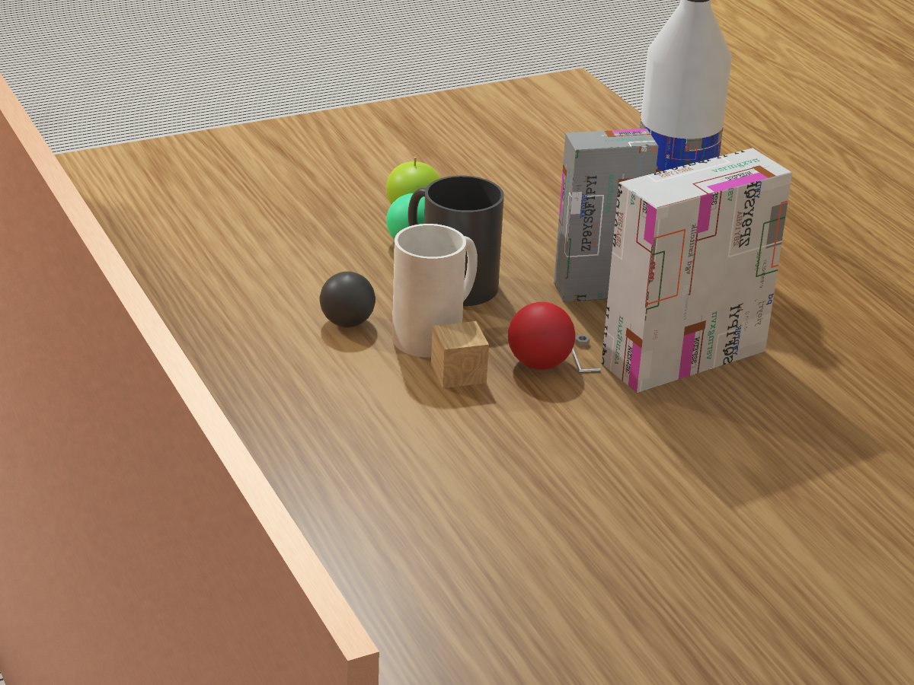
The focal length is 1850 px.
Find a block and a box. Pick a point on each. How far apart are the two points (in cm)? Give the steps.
Block: pixel (459, 354), depth ≈ 179.0 cm
Box: pixel (595, 205), depth ≈ 189.9 cm
Difference in the image plane ≈ 20.5 cm
Depth difference = 189.9 − 179.0 = 10.9 cm
Total distance = √(difference in the image plane² + depth difference²) = √(20.5² + 10.9²) = 23.2 cm
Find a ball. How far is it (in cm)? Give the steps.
Pixel: (347, 299)
Opposite edges: (320, 299), (375, 299)
Size in the image = 375 − 320 = 55 px
True size ≈ 5.5 cm
Depth = focal length × true size ÷ size in the image = 1850 × 5.5 ÷ 55 = 185.0 cm
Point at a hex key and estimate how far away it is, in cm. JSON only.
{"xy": [579, 366], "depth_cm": 184.4}
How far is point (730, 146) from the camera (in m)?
2.513
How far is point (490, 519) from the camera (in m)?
1.632
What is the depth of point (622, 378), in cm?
182.7
